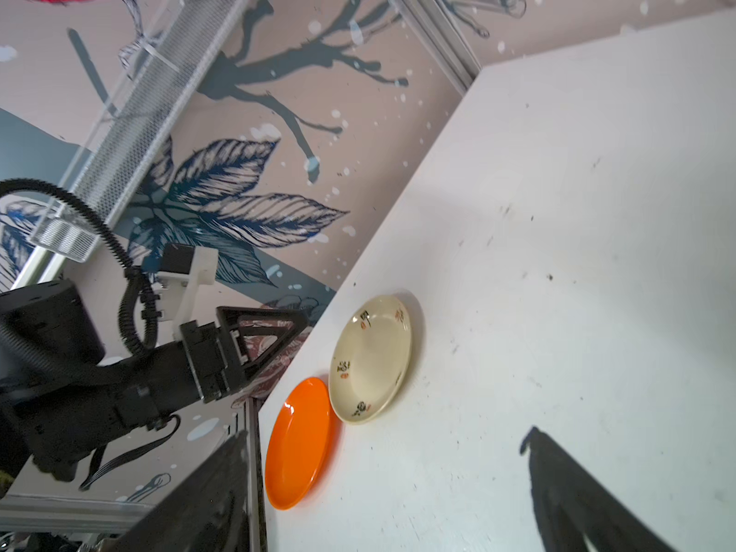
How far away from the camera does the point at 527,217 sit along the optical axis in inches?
12.08

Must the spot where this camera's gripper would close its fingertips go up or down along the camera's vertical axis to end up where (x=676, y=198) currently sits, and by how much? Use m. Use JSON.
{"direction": "up", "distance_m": 0.102}

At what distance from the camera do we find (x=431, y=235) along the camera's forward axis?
1.382 feet

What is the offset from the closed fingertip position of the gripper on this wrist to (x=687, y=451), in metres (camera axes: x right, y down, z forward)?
(0.170, 0.041, 0.064)

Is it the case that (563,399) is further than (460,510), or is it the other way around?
(460,510)

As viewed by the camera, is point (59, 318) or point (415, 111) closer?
point (59, 318)

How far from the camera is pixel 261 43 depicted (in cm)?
45.8

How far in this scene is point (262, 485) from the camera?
0.49 meters

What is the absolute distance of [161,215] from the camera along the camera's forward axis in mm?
500

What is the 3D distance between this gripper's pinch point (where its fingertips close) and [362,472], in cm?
28.4

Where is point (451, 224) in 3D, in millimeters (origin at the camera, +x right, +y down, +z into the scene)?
(110, -63, 397)

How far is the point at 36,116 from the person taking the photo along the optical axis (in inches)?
16.43

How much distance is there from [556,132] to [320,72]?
14.30 inches

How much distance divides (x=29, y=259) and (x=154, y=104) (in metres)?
0.27

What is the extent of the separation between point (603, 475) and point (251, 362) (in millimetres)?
264

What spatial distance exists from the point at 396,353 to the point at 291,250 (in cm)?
30.2

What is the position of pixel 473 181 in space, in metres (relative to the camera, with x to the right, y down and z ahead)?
(0.141, -0.118, 0.399)

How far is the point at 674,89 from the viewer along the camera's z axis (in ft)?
0.80

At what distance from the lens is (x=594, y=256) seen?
0.24 m

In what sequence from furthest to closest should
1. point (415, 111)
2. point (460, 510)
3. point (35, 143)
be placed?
point (415, 111) → point (35, 143) → point (460, 510)

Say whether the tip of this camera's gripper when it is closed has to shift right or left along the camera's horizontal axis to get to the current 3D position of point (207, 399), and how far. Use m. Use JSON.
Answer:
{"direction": "left", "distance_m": 0.134}

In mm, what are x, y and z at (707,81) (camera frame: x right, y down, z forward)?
(272, -146, 226)

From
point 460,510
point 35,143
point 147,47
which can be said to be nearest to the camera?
point 460,510

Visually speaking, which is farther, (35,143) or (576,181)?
(35,143)

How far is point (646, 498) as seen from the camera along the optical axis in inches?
6.49

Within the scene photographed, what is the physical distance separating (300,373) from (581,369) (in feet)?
1.41

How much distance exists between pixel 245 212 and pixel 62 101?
241 millimetres
